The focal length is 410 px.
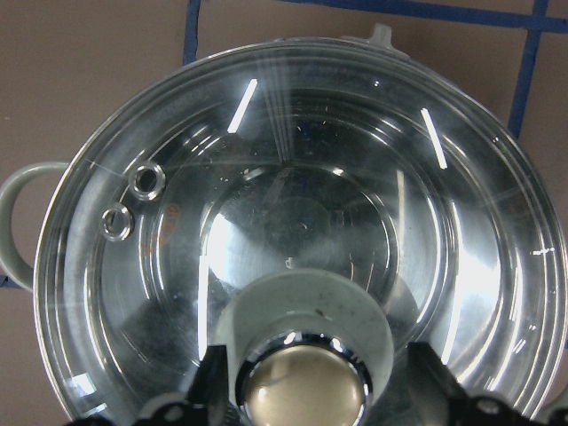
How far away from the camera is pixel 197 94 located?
0.18 m

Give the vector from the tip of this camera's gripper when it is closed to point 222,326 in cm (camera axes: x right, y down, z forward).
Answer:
(-3.7, -1.3, 0.3)

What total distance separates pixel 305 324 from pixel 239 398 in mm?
33

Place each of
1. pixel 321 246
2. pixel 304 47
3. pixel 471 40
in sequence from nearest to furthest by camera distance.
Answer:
1. pixel 304 47
2. pixel 321 246
3. pixel 471 40

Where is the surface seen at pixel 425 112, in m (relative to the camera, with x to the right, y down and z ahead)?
(0.063, -0.046, 0.188)

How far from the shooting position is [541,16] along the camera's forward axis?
28.9cm

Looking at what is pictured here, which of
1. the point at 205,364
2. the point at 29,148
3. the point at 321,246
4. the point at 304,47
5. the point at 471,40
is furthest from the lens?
the point at 29,148

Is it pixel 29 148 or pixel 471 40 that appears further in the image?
pixel 29 148

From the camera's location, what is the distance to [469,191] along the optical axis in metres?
0.20

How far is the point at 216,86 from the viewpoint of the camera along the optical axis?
181 millimetres

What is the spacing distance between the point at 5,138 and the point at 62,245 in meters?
0.18

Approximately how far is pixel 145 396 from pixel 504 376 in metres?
0.18

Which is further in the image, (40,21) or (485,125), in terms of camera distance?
(40,21)

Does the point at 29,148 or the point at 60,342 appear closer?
the point at 60,342

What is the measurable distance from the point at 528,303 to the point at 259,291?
0.13 m

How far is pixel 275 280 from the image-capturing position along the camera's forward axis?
155 mm

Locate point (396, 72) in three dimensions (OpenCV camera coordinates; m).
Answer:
(0.047, -0.060, 0.177)

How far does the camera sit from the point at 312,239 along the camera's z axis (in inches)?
10.53

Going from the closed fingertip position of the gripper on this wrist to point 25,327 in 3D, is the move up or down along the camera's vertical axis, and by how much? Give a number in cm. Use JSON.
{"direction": "down", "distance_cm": 3.9}

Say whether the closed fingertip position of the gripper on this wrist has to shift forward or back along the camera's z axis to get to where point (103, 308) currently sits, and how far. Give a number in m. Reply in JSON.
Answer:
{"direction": "forward", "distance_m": 0.046}

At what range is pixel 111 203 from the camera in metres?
0.19

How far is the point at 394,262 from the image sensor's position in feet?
0.87

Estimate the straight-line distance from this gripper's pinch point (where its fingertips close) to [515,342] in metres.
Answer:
0.11

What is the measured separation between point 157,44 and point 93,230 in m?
0.17

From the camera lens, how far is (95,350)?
0.20 meters

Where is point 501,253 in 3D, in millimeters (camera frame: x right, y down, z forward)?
(105, 20, 200)
